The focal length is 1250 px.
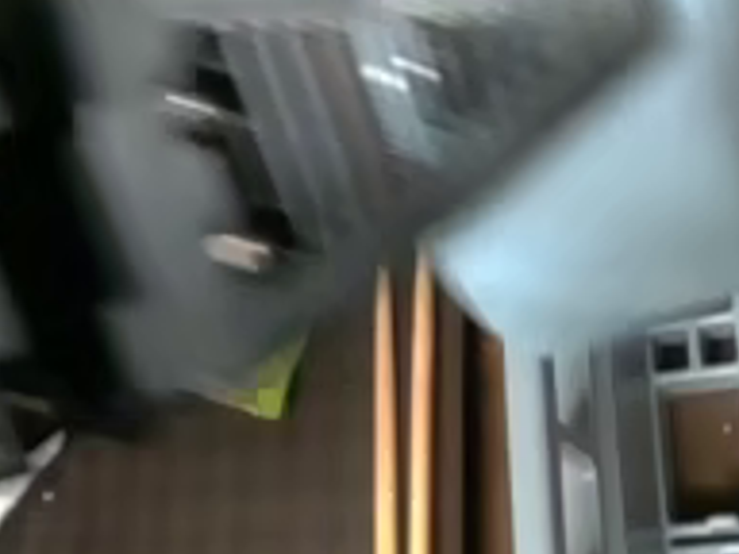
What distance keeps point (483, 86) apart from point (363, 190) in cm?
2.1

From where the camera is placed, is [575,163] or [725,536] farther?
[725,536]

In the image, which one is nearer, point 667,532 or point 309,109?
point 309,109

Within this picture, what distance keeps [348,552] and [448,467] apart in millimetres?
47

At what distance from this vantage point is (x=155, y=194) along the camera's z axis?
6.95 inches

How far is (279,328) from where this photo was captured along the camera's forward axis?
0.594 ft

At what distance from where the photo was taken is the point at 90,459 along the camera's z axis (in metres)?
0.476

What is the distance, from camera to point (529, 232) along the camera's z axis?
7.55 inches

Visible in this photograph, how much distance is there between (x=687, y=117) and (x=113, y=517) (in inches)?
13.13

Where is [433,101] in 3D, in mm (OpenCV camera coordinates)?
(8, -24, 174)

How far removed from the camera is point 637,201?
0.621 feet

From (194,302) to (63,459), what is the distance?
0.324 meters

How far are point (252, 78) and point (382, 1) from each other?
0.021 metres

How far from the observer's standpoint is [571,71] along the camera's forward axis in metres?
0.174

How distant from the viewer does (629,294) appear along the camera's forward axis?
7.93 inches

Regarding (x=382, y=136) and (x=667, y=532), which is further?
(x=667, y=532)

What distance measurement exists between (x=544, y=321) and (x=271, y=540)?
0.246 m

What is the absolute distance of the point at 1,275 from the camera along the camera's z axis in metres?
0.174

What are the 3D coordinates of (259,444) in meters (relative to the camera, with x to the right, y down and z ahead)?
(-0.040, 0.060, 0.444)

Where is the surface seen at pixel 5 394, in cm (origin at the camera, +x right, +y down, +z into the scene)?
(-5.3, 1.7, 17.6)

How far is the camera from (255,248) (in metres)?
0.178
